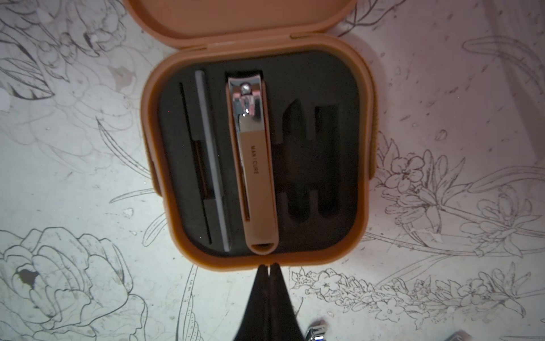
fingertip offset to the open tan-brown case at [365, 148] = 4.8 centimetres right / 5.3 centimetres up / 2.7 centimetres forward
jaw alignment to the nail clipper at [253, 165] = 0.8 centimetres left / 4.6 centimetres up
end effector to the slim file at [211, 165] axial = 2.5 centimetres
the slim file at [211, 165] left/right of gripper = left
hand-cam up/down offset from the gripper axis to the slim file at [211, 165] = 4.4 centimetres up
